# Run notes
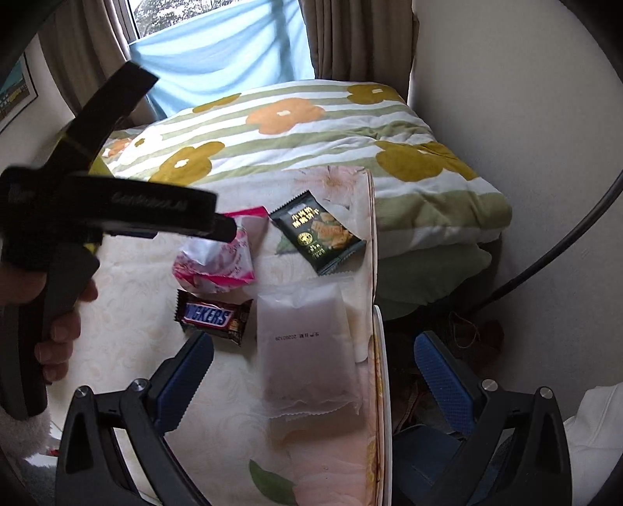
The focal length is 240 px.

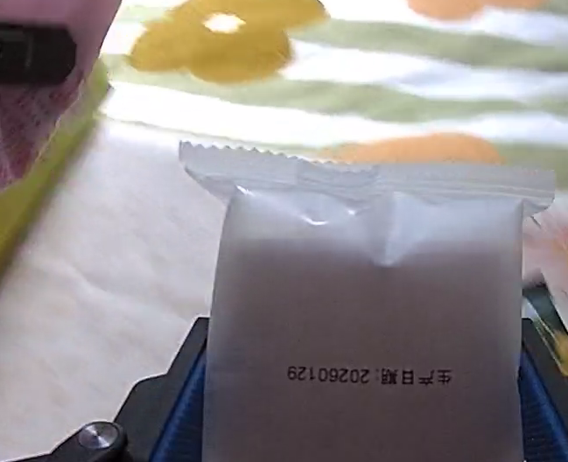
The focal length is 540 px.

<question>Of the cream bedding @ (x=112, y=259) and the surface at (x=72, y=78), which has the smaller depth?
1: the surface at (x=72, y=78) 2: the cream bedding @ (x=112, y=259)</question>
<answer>1</answer>
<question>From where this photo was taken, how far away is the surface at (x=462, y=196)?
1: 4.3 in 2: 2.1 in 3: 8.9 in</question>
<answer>1</answer>
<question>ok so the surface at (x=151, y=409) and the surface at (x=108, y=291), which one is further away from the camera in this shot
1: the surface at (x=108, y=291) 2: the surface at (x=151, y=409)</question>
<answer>1</answer>
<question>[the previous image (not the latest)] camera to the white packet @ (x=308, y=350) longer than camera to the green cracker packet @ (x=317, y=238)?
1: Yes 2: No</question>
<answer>2</answer>
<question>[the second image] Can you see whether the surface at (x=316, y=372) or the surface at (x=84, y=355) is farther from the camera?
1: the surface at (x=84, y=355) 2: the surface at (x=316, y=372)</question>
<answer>1</answer>
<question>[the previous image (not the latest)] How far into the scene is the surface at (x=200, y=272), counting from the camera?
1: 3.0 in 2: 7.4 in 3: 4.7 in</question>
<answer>2</answer>
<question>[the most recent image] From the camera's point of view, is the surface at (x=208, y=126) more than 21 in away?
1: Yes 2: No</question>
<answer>1</answer>
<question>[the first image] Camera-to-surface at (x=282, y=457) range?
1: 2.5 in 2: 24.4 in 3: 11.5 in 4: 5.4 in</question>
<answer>4</answer>
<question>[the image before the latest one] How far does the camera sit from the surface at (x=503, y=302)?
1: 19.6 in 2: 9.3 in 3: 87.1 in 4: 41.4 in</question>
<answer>1</answer>
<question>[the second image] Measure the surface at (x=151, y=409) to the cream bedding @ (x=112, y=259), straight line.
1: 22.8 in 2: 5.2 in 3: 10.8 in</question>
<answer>3</answer>
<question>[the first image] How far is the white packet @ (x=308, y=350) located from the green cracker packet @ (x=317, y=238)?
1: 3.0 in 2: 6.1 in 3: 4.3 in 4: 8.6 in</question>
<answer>3</answer>
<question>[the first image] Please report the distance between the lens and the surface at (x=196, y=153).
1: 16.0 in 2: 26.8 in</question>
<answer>2</answer>
